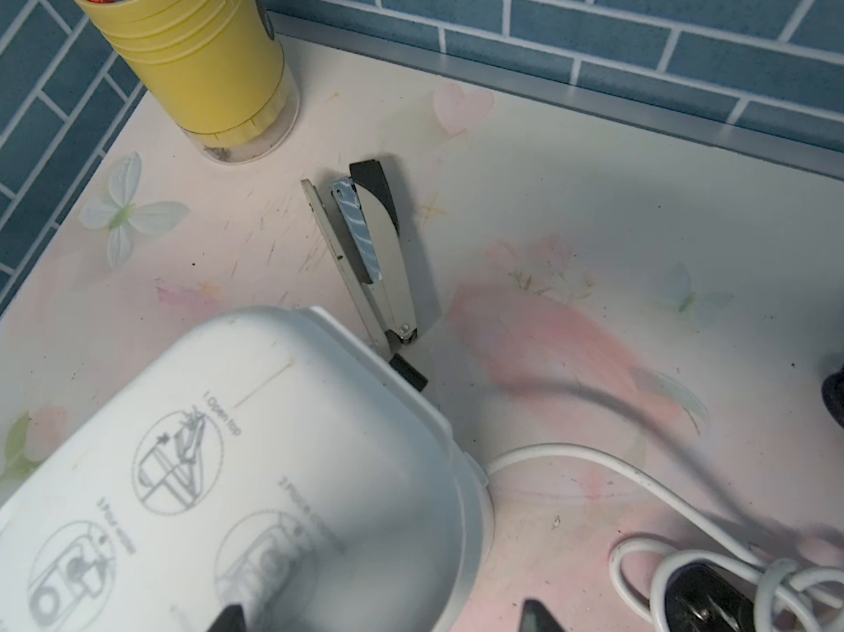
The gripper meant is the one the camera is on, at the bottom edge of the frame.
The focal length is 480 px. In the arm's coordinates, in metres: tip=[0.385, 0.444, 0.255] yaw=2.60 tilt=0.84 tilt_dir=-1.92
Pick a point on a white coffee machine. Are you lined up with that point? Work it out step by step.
White coffee machine: at (211, 541)
Spot straight below the gripper: (377, 621)
Error right in the image: about -0.036 m
Error up in the image: about 0.013 m
Image right, in the arm's axes = (cos(yaw), sin(yaw)) = (cos(2.60), sin(2.60)) = (-0.857, 0.516)
Image up, in the arm's axes = (-sin(yaw), cos(yaw)) = (-0.516, -0.857)
Move = error right * image right + error up * image up = -0.036 * (-0.857, 0.516) + 0.013 * (-0.516, -0.857) = (0.024, -0.030) m
Target = tip + move = (0.385, 0.444) + (0.024, -0.030) = (0.409, 0.414) m
Length of the move = sqrt(0.024^2 + (-0.030)^2) = 0.038 m
Lined up (within 0.02 m)? 0.038 >= 0.02, so no
